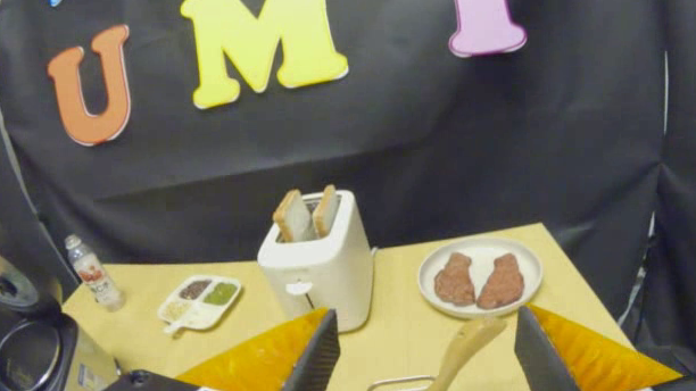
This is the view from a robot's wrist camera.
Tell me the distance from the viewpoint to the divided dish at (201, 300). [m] Roughly 0.652 meters
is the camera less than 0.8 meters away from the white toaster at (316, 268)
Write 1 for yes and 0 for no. 1
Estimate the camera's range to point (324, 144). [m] Roughly 0.773 meters
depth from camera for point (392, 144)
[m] Roughly 0.756 meters
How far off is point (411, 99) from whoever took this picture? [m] Roughly 0.714 meters
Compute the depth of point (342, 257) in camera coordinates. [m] Roughly 0.487 meters
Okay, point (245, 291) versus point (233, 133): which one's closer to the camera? Point (245, 291)
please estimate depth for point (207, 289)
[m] Roughly 0.684 meters
